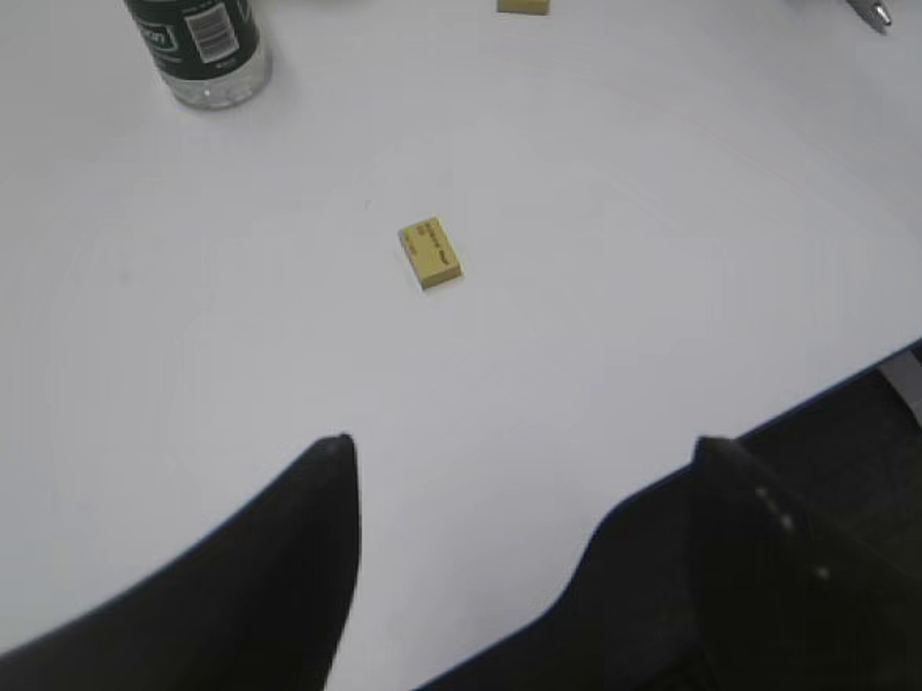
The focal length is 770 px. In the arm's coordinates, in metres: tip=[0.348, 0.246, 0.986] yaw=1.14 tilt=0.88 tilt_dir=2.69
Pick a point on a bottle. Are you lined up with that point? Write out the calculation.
Bottle: at (186, 16)
Spot straight below the gripper: (494, 633)
Gap right in the picture: about -0.156 m
Gap up in the picture: about 0.272 m
Picture right, in the arm's axes = (cos(yaw), sin(yaw)) = (cos(1.14), sin(1.14)) = (0.418, 0.909)
Picture up, in the arm's axes = (-sin(yaw), cos(yaw)) = (-0.909, 0.418)
Move = gap right * picture right + gap up * picture up = -0.156 * (0.418, 0.909) + 0.272 * (-0.909, 0.418) = (-0.312, -0.028) m
Goal = tip + move = (0.348, 0.246) + (-0.312, -0.028) = (0.036, 0.218) m
Distance to move = sqrt((-0.312)^2 + (-0.028)^2) = 0.313 m
Lined up (within 0.02 m)? 0.313 >= 0.02, so no
